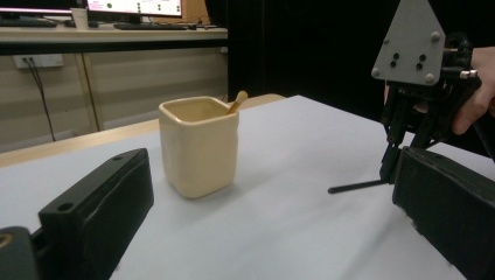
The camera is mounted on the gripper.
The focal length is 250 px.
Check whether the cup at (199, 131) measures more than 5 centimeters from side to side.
Yes
